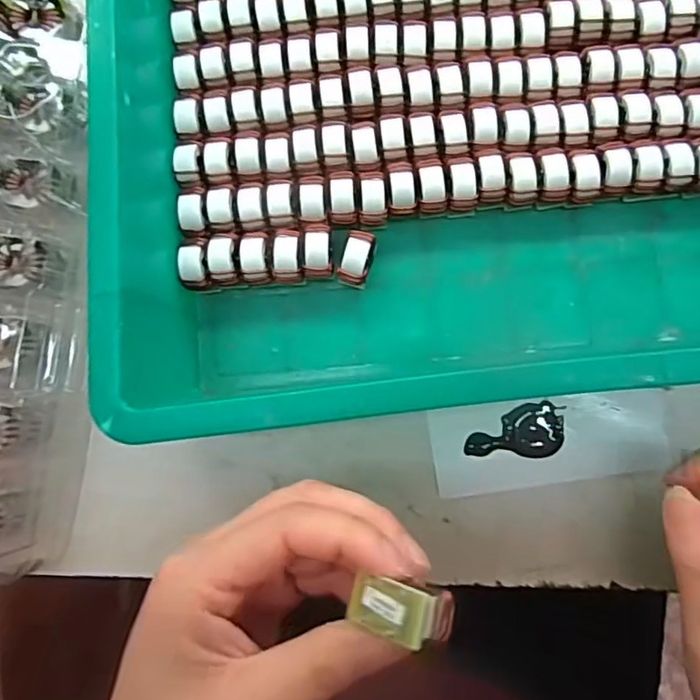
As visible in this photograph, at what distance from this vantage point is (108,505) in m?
0.323

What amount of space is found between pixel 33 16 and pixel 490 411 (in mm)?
306

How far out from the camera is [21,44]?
286mm

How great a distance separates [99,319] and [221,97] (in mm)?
132

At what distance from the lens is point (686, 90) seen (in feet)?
0.885

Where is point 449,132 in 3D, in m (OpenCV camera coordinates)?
(0.050, -0.109, 0.276)

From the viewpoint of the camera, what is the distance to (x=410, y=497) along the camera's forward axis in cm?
29.9

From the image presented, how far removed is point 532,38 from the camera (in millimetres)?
277

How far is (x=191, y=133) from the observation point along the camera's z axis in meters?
0.293

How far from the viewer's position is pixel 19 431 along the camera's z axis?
28.9cm

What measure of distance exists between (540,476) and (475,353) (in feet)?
0.223

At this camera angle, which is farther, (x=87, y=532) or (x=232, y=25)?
(x=87, y=532)

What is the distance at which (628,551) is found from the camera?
11.34 inches

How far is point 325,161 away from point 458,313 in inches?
4.08

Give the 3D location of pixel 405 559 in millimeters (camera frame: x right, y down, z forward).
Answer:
(18, 63, 187)

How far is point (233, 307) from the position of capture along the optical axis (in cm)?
30.8

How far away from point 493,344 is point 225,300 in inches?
5.56

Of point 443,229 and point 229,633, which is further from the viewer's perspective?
point 443,229

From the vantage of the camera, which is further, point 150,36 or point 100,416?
point 150,36

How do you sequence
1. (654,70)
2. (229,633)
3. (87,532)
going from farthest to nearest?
(87,532)
(654,70)
(229,633)

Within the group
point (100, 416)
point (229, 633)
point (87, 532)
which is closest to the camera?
point (229, 633)

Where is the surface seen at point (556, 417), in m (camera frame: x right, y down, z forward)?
(0.104, 0.033, 0.295)
